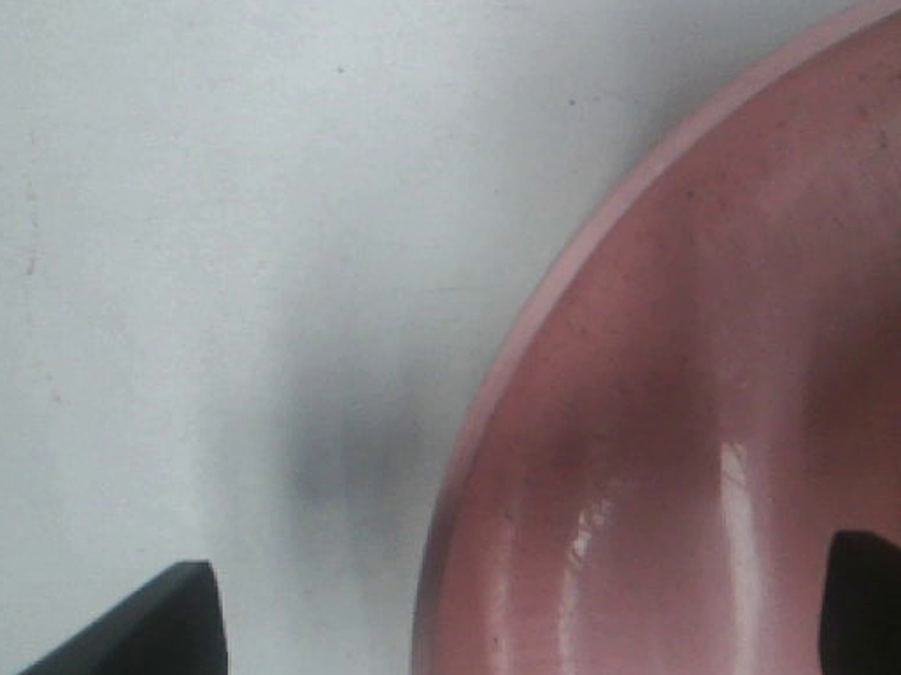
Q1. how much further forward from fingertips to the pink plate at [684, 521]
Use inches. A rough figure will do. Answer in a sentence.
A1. The approach depth from the fingertips to the pink plate at [684, 521] is about 1 inch.

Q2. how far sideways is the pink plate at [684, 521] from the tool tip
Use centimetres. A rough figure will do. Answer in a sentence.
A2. Seen from the wrist camera, the pink plate at [684, 521] is offset from the fingertips by 3 centimetres to the right.

